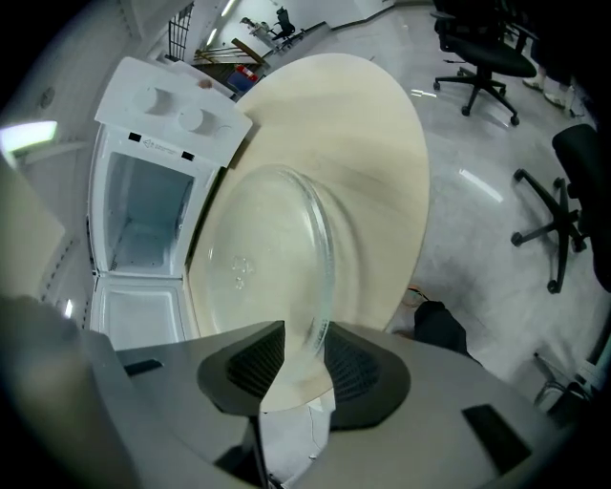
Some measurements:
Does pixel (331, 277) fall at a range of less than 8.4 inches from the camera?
Yep

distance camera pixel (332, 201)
5 inches

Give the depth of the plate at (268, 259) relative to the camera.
6 inches

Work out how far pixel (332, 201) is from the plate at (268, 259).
3 inches

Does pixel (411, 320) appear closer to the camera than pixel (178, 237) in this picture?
Nope

